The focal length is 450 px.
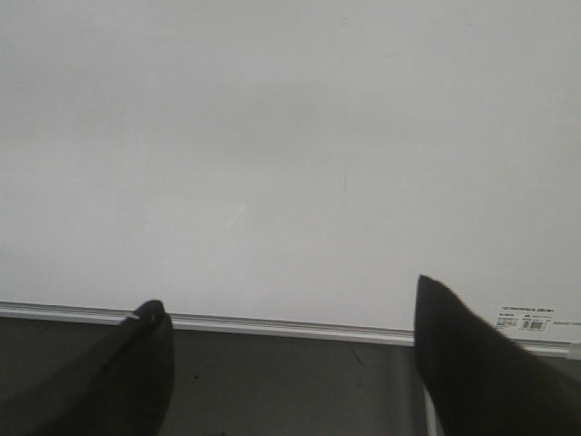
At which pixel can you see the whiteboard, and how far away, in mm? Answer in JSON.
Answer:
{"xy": [291, 136], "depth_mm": 331}

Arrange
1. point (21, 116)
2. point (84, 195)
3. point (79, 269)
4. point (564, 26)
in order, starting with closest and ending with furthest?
1. point (564, 26)
2. point (21, 116)
3. point (84, 195)
4. point (79, 269)

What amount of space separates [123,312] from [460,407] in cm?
38.4

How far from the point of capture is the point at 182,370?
1045 mm

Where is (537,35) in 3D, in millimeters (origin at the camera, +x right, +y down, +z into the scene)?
(163, -111, 293)

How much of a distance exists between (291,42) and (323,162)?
89 millimetres

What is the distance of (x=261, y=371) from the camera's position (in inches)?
41.26

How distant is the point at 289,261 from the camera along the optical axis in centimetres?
38.5

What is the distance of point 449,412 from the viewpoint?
0.316ft

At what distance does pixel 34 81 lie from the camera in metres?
0.318

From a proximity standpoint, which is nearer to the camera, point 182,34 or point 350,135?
point 182,34

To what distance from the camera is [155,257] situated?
15.32 inches

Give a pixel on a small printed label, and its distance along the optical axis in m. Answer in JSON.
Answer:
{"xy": [526, 319], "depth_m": 0.405}

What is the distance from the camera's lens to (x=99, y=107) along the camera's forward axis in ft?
1.066

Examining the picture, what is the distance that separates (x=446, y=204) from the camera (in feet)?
1.160

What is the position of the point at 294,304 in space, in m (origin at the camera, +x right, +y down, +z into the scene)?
(0.006, 0.089, 0.408)

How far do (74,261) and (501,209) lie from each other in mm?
359

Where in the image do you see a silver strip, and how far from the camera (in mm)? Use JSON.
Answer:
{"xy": [272, 324], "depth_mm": 421}

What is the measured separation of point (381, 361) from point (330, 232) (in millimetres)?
802

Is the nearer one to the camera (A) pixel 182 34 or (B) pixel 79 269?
(A) pixel 182 34
